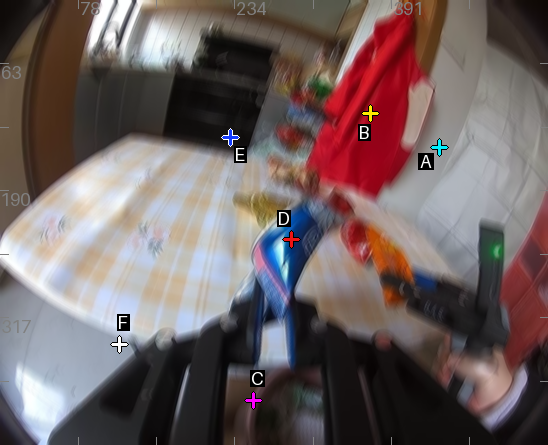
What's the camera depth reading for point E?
~1.906 m
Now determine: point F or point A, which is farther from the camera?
Point A
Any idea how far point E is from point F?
~1.912 m
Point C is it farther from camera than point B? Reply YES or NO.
NO
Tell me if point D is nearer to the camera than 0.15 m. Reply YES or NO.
YES
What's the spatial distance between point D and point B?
~0.706 m
